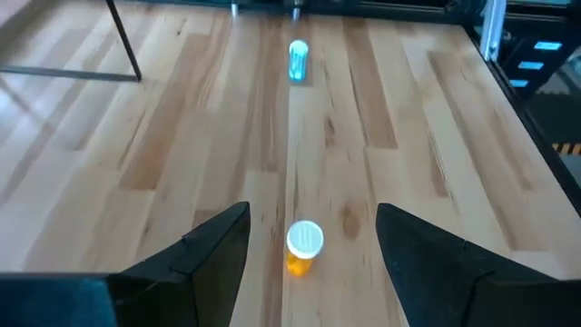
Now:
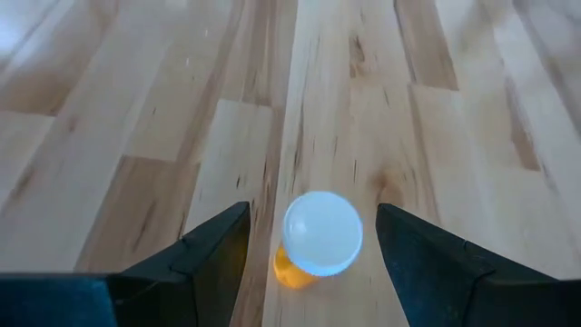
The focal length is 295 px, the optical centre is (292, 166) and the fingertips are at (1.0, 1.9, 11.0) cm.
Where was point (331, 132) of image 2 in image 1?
[315, 186]
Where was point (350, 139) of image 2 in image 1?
[327, 188]
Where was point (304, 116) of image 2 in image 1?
[298, 176]
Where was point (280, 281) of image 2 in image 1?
[290, 272]
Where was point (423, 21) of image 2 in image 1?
[374, 102]
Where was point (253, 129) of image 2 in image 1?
[268, 186]
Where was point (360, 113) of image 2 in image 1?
[333, 170]
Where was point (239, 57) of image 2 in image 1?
[255, 140]
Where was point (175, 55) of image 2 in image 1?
[216, 143]
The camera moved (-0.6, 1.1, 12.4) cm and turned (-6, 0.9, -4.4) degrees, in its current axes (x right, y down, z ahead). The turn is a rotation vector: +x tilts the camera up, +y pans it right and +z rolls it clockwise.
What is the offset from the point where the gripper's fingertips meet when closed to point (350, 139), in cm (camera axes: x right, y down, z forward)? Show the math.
In image 1: (327, 188)
Lens distortion: small
With the camera's turn undone = (327, 188) rotated by (6, -0.9, 4.4) degrees = (322, 160)
Parallax in x = 322 - 350 = -28 px
Pixels from centre = 322 - 292 = 30 px
Depth = (focal length * move right - pixels from centre * move ahead) / parallax = (295 * (-0.6) - 30 * 12.4) / (-28) = (-177 - 372) / (-28) = -549 / (-28) = 19.6 cm
Right of the camera = (x - centre x) * depth / focal length = (350 - 292) * 19.6 / 295 = 3.9 cm
Down from the camera = (y - centre y) * depth / focal length = (139 - 166) * 19.6 / 295 = -1.8 cm
Offset = (right, down, depth) - fingertips = (3.9, -1.8, 19.6) - (1.0, 1.9, 11.0) = (2.9, -3.7, 8.6) cm
Between the fingers? no
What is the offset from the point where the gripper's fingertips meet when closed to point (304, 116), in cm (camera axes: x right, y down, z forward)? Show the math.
In image 1: (298, 176)
Lens distortion: small
With the camera's turn undone = (298, 176) rotated by (6, -0.9, 4.4) degrees = (294, 145)
Parallax in y = 145 - 116 = 29 px
Pixels from centre = 145 - 166 = -21 px
Depth = (focal length * move down - pixels from centre * move ahead) / parallax = (295 * 1.1 - (-21) * 12.4) / 29 = (324.5 - (-260.4)) / 29 = 584.9 / 29 = 20.2 cm
Right of the camera = (x - centre x) * depth / focal length = (304 - 292) * 20.2 / 295 = 0.8 cm
Down from the camera = (y - centre y) * depth / focal length = (116 - 166) * 20.2 / 295 = -3.4 cm
Offset = (right, down, depth) - fingertips = (0.8, -3.4, 20.2) - (1.0, 1.9, 11.0) = (-0.2, -5.3, 9.2) cm
Between the fingers? no
